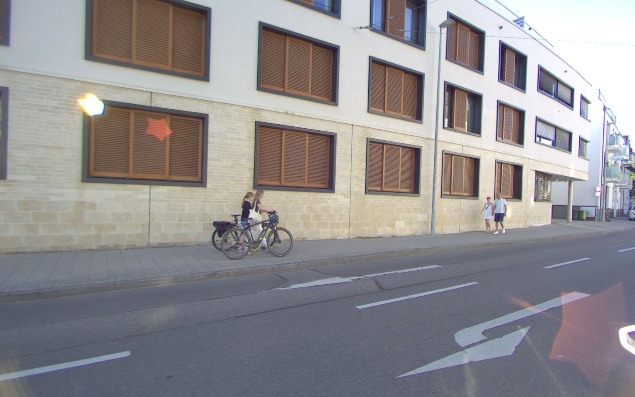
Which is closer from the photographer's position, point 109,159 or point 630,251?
point 109,159

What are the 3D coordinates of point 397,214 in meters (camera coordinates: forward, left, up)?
(13.43, -3.20, -0.52)

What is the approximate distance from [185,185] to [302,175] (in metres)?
3.81

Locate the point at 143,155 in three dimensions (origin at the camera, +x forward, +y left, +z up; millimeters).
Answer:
(8986, 4884, 1193)

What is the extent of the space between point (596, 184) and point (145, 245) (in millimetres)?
37126

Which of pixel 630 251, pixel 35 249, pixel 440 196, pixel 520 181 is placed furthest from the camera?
pixel 520 181

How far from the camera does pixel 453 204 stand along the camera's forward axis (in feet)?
50.6

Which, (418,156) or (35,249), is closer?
(35,249)

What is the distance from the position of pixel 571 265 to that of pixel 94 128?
12.8 m

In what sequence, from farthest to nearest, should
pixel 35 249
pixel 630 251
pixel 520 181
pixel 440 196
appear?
pixel 520 181, pixel 440 196, pixel 630 251, pixel 35 249

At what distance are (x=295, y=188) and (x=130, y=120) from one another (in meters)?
5.12

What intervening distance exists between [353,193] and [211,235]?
5.27 meters

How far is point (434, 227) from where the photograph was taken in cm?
1472

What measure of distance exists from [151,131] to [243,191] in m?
3.09

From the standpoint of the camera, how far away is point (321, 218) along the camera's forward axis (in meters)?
11.5

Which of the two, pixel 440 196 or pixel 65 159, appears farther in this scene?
pixel 440 196

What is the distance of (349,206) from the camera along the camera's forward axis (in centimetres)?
1209

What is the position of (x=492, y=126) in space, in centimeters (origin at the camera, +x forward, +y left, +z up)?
(1718, -912, 375)

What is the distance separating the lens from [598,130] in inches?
1206

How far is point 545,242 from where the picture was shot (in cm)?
1325

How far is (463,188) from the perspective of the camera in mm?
16298

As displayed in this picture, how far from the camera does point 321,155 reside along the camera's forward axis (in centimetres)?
1177

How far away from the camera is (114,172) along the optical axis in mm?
8775
